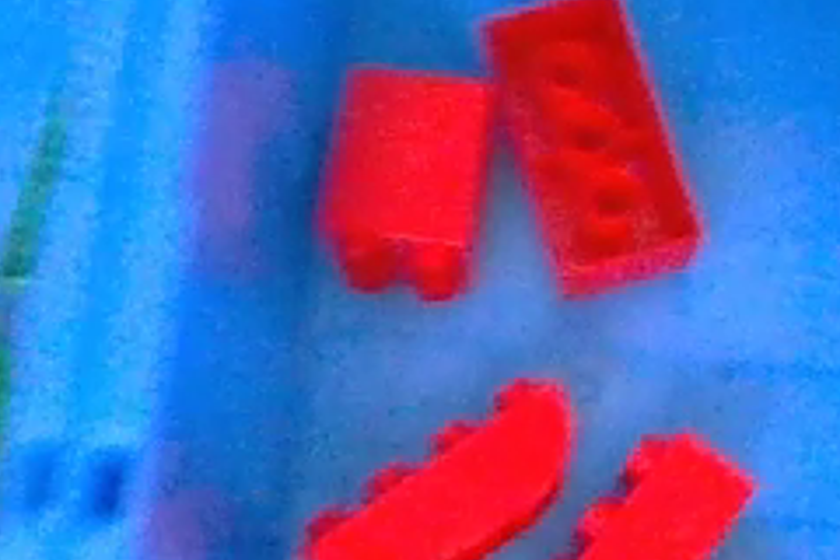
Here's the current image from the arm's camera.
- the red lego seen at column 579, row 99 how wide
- 1.3 inches.
